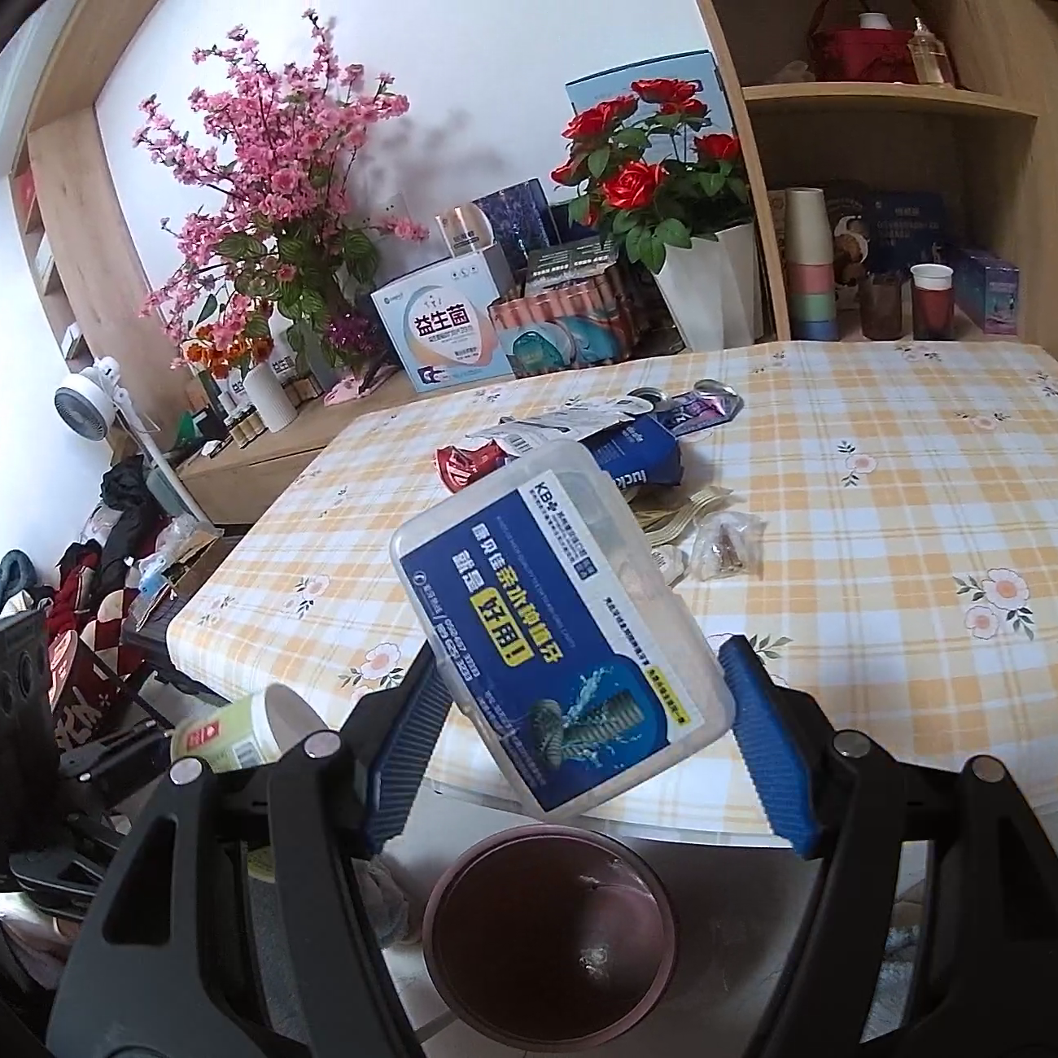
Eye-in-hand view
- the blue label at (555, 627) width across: 3.9 cm
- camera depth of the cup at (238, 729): 14.9 cm
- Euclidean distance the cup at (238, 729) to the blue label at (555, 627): 15.0 cm
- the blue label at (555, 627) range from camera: 10.4 cm
